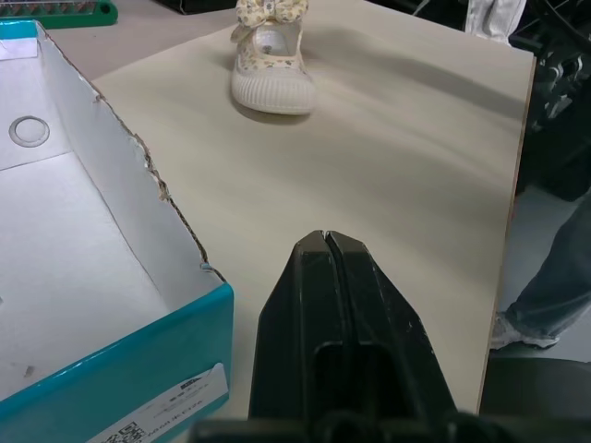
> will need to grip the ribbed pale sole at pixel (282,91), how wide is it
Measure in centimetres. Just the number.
4.0
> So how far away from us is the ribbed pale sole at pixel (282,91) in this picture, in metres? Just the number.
0.319
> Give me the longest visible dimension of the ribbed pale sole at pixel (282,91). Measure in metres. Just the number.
0.077
